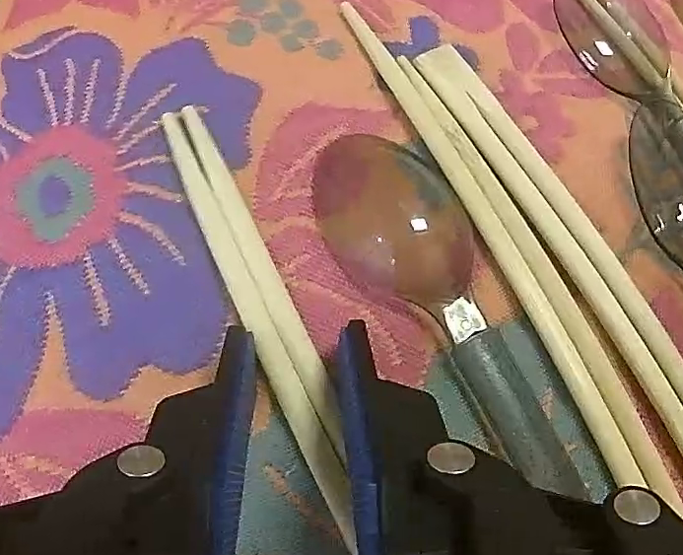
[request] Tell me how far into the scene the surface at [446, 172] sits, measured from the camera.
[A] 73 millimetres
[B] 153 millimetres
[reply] B
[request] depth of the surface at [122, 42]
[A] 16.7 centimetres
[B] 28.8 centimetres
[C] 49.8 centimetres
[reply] A
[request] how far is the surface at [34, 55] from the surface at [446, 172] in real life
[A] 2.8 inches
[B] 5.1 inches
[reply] B
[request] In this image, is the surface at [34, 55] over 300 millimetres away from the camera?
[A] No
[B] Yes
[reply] A
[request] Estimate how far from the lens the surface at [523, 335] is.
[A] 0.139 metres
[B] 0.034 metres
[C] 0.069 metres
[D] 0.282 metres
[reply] A
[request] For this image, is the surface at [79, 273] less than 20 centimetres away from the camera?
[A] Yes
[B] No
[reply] A
